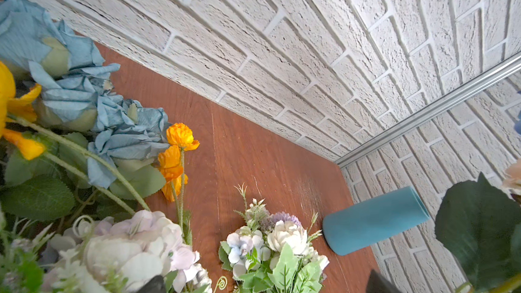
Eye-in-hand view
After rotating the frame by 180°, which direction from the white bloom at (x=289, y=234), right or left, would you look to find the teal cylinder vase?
left
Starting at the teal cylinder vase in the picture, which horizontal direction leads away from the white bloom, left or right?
right
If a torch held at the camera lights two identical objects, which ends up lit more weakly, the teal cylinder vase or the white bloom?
the teal cylinder vase
